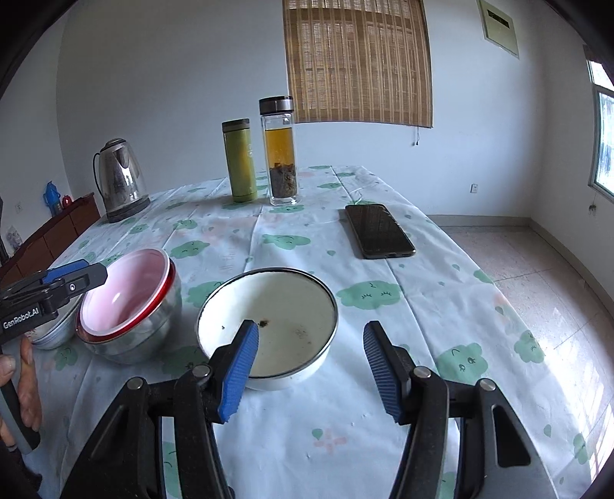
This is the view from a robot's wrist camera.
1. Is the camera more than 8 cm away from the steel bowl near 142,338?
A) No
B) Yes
B
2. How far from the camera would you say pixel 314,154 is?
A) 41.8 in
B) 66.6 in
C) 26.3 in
B
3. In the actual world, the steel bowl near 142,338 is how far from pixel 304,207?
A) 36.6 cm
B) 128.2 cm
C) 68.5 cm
A
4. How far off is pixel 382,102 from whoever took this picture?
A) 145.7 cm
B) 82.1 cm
A
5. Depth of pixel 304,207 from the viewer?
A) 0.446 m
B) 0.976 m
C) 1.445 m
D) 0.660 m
A
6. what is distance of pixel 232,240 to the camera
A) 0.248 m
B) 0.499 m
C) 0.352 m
C
